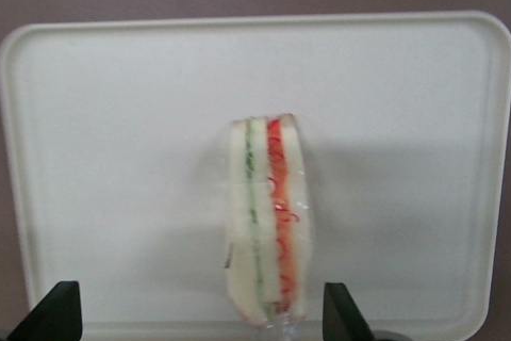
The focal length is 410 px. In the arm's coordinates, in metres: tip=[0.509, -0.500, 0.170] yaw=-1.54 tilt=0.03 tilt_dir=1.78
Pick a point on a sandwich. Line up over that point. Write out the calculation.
Sandwich: pixel (265, 225)
Going straight down, the gripper lands at: (226, 186)
Error right in the image: about 0.027 m
Error up in the image: about -0.004 m
Image right, in the arm's axes = (cos(yaw), sin(yaw)) = (cos(-1.54), sin(-1.54)) = (0.031, -1.000)
Image up, in the arm's axes = (-sin(yaw), cos(yaw)) = (1.000, 0.031)
Move = error right * image right + error up * image up = 0.027 * (0.031, -1.000) + (-0.004) * (1.000, 0.031) = (-0.003, -0.027) m
Goal = tip + move = (0.509, -0.500) + (-0.003, -0.027) = (0.506, -0.527) m
Distance to move = sqrt((-0.003)^2 + (-0.027)^2) = 0.027 m
Lined up to begin with (within 0.02 m)? 0.027 >= 0.02, so no
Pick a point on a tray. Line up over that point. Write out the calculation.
Tray: pixel (105, 161)
Going straight down, the gripper lands at: (226, 186)
Error right in the image: about -0.095 m
Error up in the image: about 0.021 m
Image right, in the arm's axes = (cos(yaw), sin(yaw)) = (cos(-1.54), sin(-1.54)) = (0.031, -1.000)
Image up, in the arm's axes = (-sin(yaw), cos(yaw)) = (1.000, 0.031)
Move = error right * image right + error up * image up = -0.095 * (0.031, -1.000) + 0.021 * (1.000, 0.031) = (0.018, 0.096) m
Goal = tip + move = (0.509, -0.500) + (0.018, 0.096) = (0.527, -0.404) m
Distance to move = sqrt(0.018^2 + 0.096^2) = 0.098 m
Lined up to begin with (within 0.02 m)? 0.098 >= 0.02, so no
